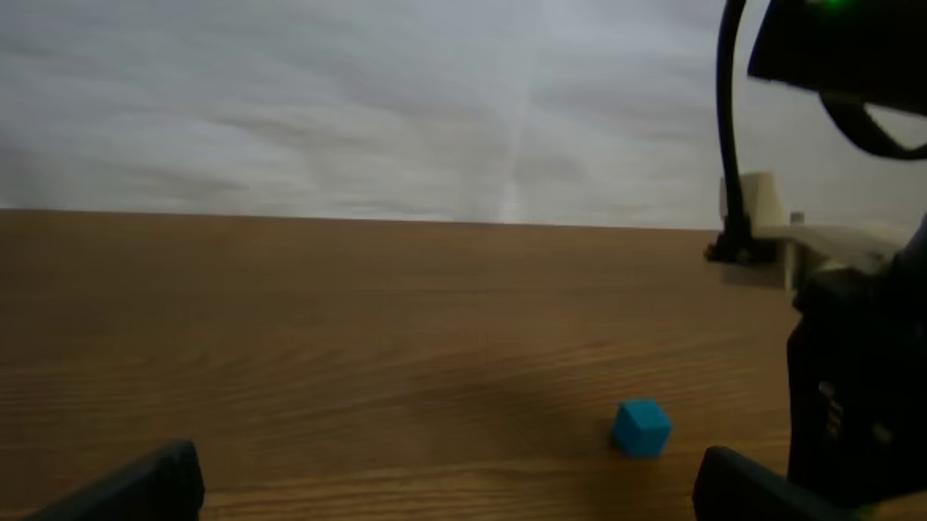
left shift needed to align gripper with the blue cube seen at 641,428? Answer yes or no.
=> no
How far ahead, along the approach direction, is the blue cube seen at 641,428 from the gripper fingers?
=> 0.197 meters
